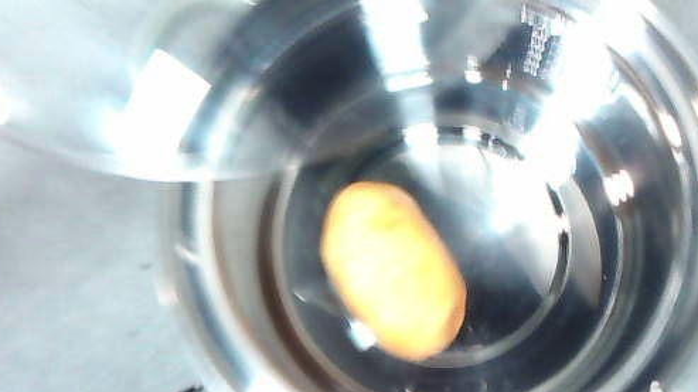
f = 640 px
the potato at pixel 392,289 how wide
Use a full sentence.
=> The width across the potato at pixel 392,289 works out to 5.4 centimeters.
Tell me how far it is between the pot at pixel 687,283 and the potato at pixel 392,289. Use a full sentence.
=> Taking depth into account, the pot at pixel 687,283 and the potato at pixel 392,289 are 12.5 centimeters apart.
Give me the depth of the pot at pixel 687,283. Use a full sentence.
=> Measured from the camera, the pot at pixel 687,283 is 26.6 centimeters away.
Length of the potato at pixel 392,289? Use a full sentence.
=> The longest side of the potato at pixel 392,289 is approximately 9.1 centimeters.
